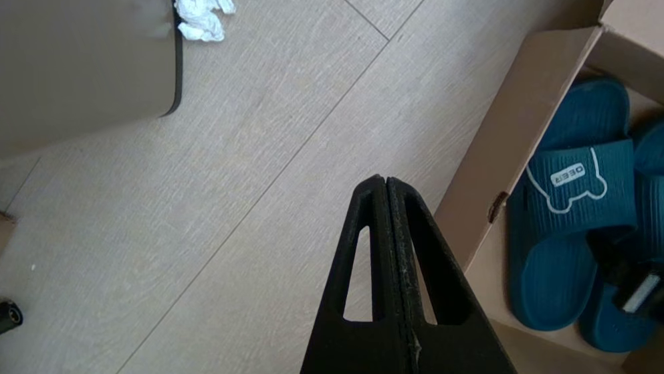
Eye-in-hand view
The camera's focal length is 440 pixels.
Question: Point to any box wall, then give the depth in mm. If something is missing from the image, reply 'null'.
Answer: (507, 158), 379 millimeters

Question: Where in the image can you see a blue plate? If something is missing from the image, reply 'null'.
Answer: null

